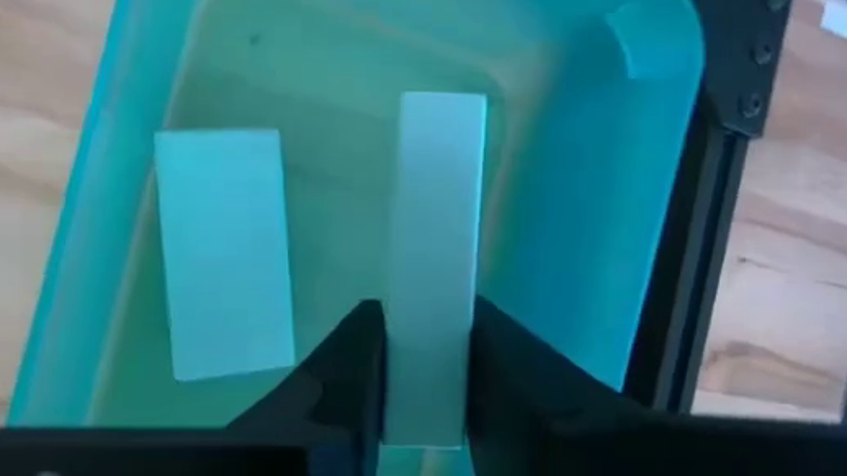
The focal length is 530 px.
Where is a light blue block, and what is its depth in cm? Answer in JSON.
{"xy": [435, 213], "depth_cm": 8.9}
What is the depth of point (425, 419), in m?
0.091
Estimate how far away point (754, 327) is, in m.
0.239
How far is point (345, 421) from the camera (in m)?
0.060
